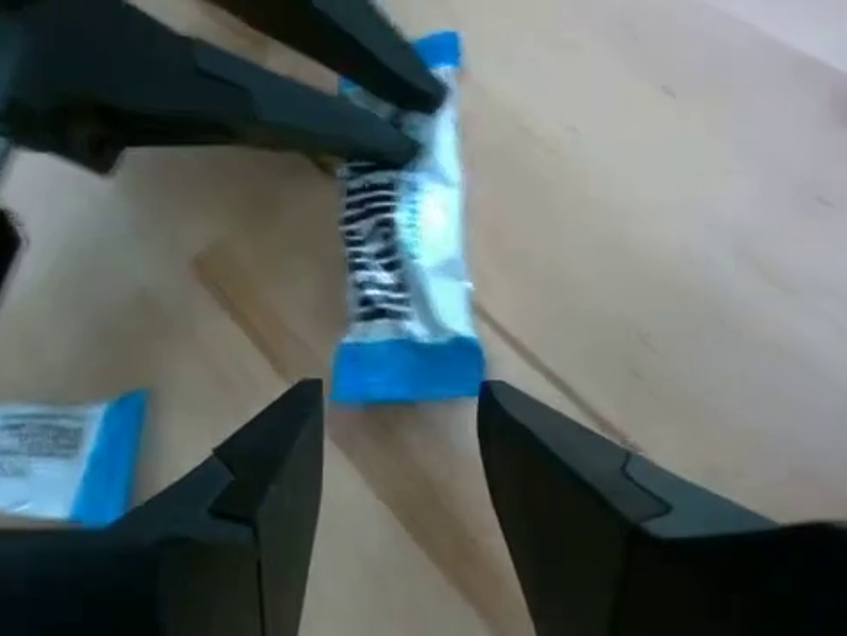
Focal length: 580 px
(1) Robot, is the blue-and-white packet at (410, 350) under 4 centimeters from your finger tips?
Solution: yep
